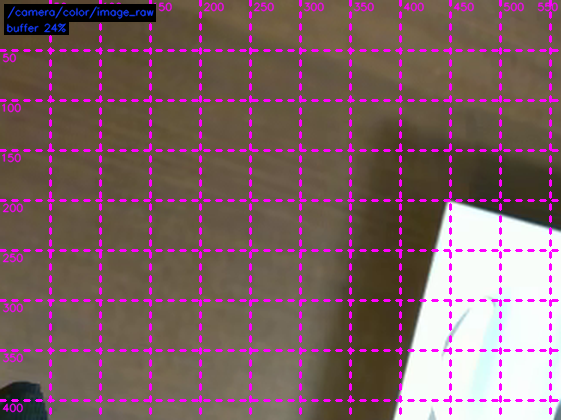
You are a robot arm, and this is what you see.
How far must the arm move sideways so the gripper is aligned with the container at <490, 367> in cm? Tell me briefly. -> Something like 11.0 cm to the right.
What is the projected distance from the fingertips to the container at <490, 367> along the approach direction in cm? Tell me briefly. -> I'd say 20.9 cm.
